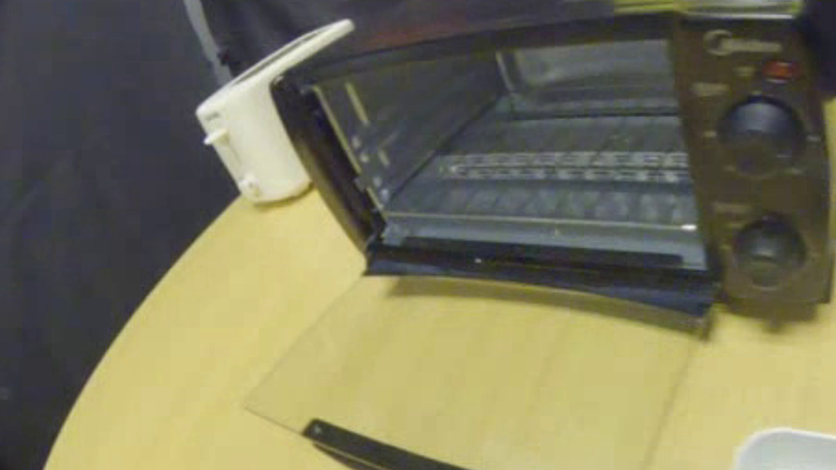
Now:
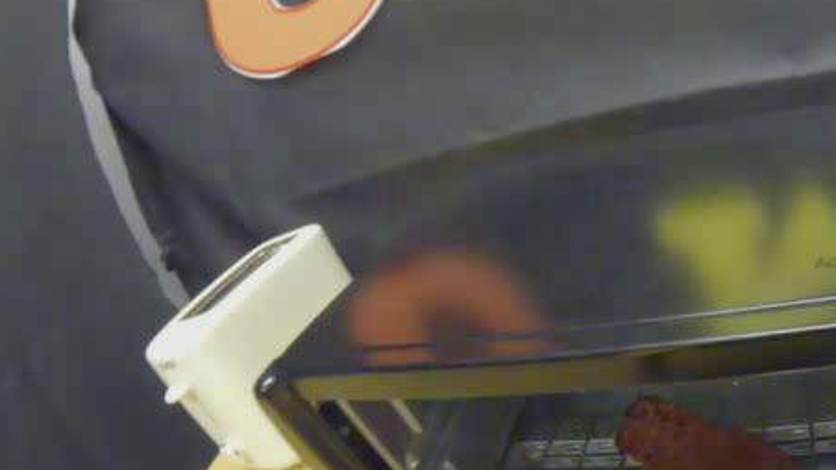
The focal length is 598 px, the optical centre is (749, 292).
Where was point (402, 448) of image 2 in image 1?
[351, 131]
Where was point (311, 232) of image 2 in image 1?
[342, 24]
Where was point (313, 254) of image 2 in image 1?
[340, 37]
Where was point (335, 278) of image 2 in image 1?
hidden
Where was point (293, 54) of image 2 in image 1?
out of view
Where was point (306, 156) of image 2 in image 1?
out of view
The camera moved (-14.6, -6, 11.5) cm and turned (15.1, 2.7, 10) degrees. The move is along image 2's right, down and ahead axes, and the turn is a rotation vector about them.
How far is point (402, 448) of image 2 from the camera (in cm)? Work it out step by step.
Same point in image 1: (351, 131)
Lens distortion: too large to triangulate
Depth by eye ≈ 21.6 cm
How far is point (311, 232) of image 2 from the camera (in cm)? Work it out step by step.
Same point in image 1: (342, 24)
Lens distortion: too large to triangulate
Depth by eye ≈ 44.6 cm
